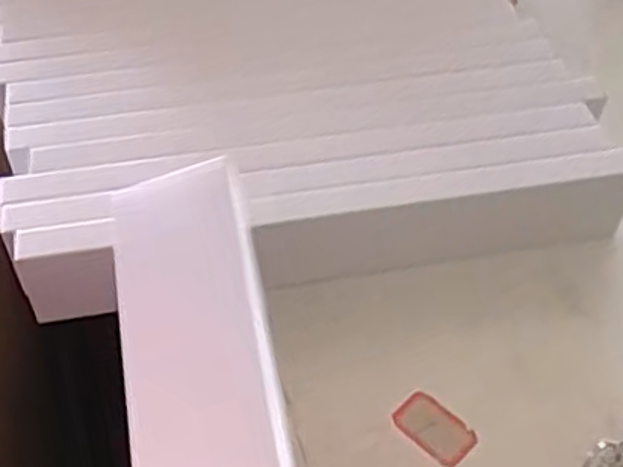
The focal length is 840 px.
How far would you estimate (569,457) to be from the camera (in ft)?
1.250

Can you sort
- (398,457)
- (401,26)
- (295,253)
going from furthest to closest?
(401,26) > (295,253) > (398,457)

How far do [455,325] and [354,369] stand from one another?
57 mm

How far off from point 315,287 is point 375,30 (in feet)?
0.840

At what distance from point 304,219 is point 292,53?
0.268 m

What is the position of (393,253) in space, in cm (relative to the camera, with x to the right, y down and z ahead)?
(4.3, 1.0, 44.1)

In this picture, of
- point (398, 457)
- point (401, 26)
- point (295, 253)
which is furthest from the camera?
point (401, 26)

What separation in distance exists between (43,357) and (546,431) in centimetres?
30.2

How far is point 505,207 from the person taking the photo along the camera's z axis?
43.2 cm

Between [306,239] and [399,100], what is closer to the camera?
[306,239]

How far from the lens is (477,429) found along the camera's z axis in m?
0.391

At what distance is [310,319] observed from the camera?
0.424 metres

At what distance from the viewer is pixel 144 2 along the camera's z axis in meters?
0.620

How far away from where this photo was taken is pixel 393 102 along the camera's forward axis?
0.612 meters

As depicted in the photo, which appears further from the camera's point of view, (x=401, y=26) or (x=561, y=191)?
(x=401, y=26)

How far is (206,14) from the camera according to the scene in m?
0.633

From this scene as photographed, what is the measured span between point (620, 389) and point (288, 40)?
0.362m

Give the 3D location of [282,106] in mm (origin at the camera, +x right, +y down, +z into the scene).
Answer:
(-22, -94, 626)

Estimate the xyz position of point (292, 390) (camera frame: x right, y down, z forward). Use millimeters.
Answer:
(-9, 74, 399)

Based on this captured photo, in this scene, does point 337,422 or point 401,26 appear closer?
point 337,422

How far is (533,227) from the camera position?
44.7 cm

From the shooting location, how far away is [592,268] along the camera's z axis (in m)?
0.453

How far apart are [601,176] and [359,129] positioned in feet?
0.724
